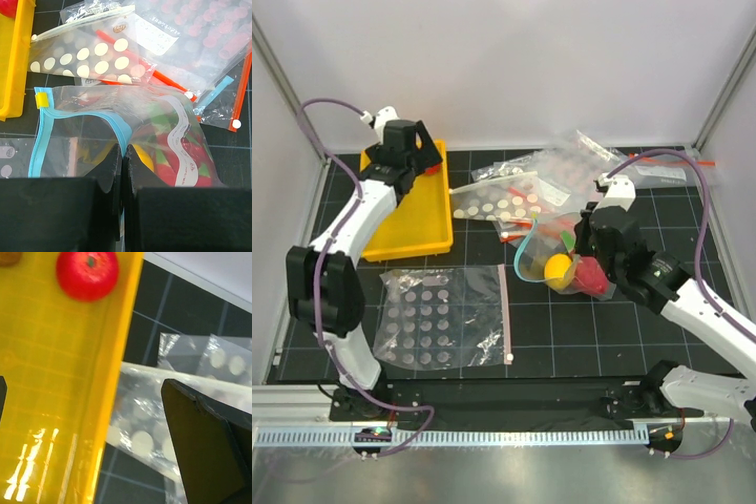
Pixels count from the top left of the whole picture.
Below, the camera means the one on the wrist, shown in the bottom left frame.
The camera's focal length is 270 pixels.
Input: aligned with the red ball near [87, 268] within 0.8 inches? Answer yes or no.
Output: no
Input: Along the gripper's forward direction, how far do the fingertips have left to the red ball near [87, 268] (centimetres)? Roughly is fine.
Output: 18 centimetres
